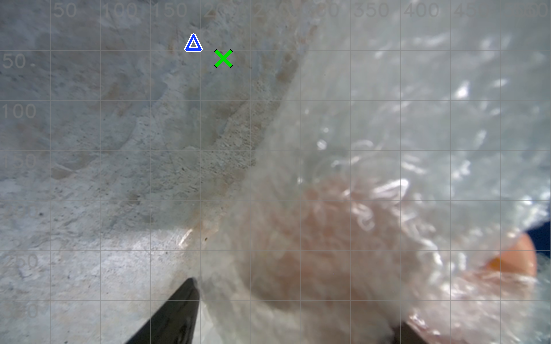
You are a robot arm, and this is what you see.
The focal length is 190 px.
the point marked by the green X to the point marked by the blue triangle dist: 17 mm.
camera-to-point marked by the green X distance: 112 mm.
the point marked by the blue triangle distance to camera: 106 mm.
